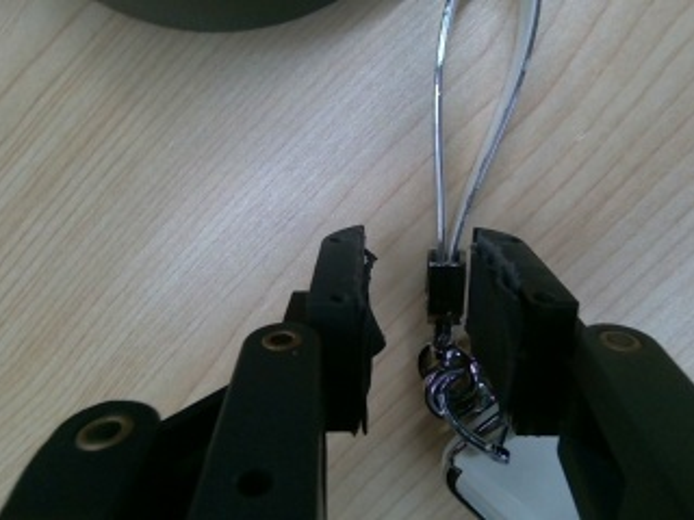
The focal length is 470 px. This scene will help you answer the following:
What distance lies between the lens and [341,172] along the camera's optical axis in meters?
0.125

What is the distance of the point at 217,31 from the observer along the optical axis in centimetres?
12.5

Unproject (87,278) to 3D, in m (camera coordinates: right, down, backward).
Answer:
(-0.075, 0.005, -0.141)

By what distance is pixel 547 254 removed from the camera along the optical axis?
119 millimetres

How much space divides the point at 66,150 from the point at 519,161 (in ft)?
0.409

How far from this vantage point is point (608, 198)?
0.115 metres

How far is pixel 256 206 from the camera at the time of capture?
130 millimetres

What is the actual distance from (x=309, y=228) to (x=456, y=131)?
46 mm

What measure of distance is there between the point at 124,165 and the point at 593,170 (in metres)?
0.125

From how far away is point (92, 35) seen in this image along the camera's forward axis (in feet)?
0.432

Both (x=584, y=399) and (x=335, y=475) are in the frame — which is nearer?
(x=584, y=399)

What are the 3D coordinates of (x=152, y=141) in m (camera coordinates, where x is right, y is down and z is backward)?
(-0.053, -0.033, -0.132)

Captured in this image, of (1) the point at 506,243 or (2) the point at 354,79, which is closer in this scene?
(1) the point at 506,243

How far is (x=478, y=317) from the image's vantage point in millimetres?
94

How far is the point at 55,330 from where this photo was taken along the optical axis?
145 millimetres

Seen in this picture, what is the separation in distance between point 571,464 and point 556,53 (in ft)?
0.309

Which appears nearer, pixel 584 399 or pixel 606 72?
pixel 584 399

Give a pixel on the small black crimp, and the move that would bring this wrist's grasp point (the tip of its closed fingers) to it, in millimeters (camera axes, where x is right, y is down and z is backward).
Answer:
(443, 287), offset (5, 4, 11)

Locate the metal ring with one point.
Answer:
(463, 395)
